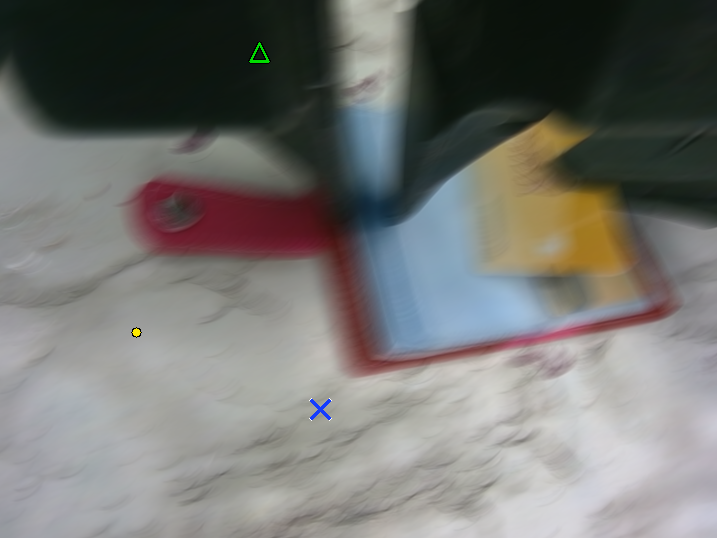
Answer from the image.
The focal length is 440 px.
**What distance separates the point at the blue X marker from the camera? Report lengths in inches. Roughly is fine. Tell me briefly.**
Looks like 5 in.

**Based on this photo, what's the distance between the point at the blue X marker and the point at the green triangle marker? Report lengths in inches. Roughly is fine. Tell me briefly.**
Straight line: 4 in.

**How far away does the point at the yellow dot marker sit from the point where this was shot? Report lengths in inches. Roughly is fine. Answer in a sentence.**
Its depth is about 4 in.

